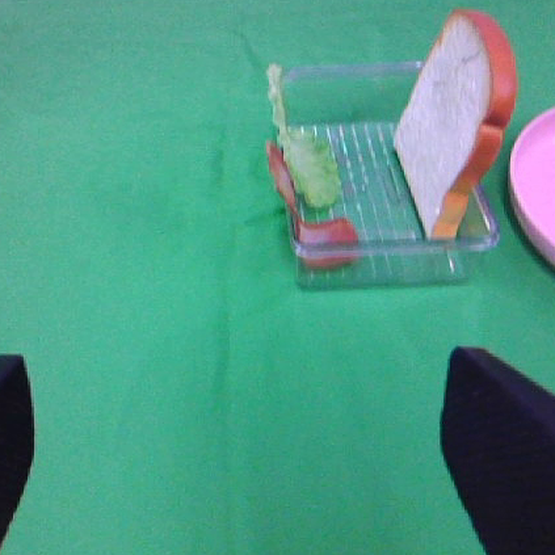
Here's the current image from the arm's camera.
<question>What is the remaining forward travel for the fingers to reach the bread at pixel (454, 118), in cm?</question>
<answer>32.9</answer>
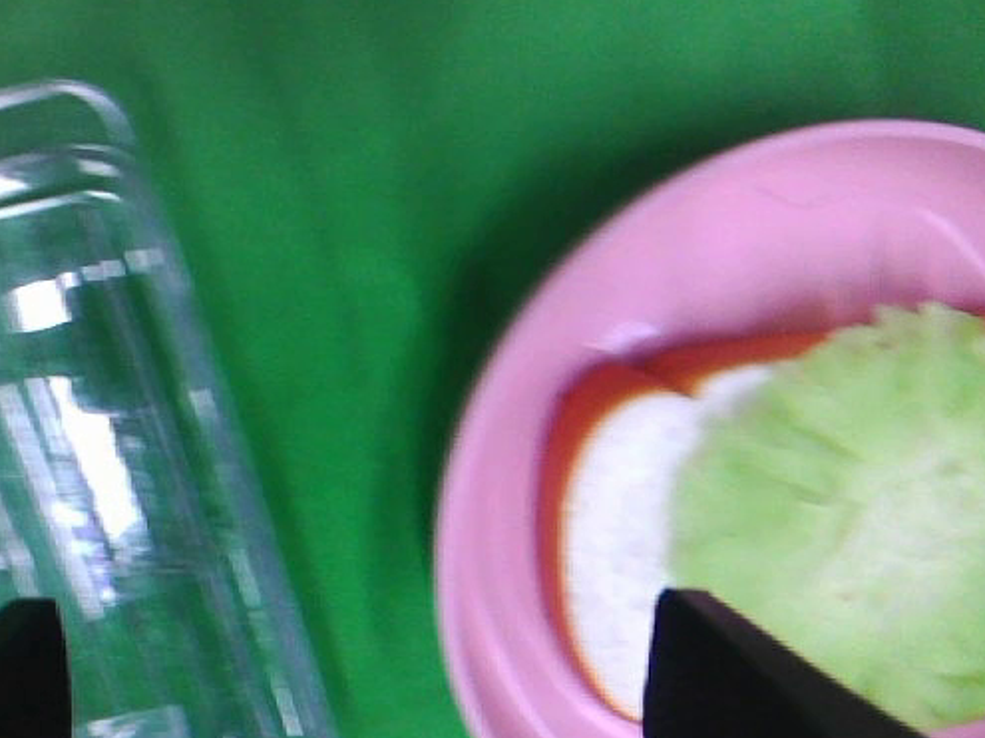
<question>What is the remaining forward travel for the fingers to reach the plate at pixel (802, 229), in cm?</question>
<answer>14.3</answer>
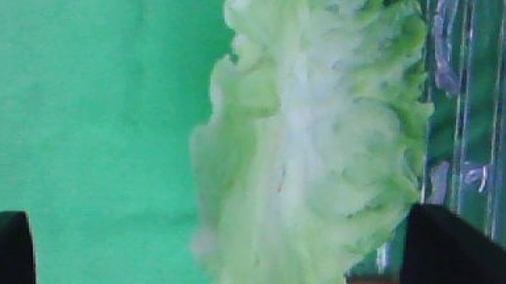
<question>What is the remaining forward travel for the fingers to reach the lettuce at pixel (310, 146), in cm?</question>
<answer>7.1</answer>
